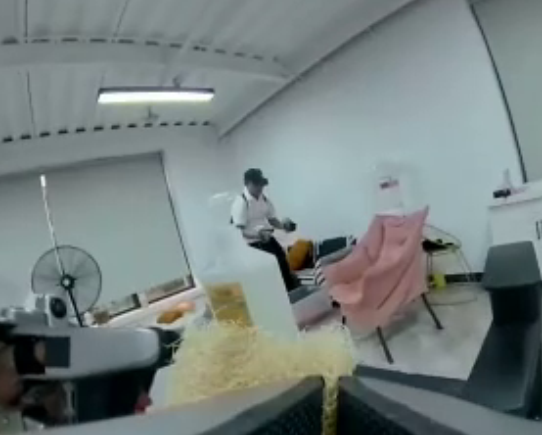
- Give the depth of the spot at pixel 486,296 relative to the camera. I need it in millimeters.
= 1946
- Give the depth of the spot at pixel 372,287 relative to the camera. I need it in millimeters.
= 1704
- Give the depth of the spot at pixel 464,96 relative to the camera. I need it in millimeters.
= 2196
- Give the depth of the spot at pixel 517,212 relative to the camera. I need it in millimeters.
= 1587
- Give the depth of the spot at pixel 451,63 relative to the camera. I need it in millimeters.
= 2224
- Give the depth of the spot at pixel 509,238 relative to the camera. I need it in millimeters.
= 1649
